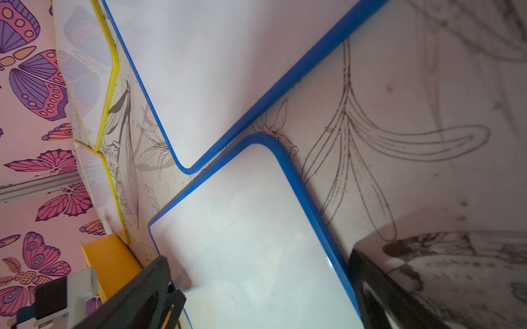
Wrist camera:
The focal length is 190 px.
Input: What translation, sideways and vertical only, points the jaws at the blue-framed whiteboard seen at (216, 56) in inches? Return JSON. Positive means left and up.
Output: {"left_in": 1.1, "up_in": 3.6}
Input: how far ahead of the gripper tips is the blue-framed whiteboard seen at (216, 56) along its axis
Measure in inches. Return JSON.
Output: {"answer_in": 2.8}
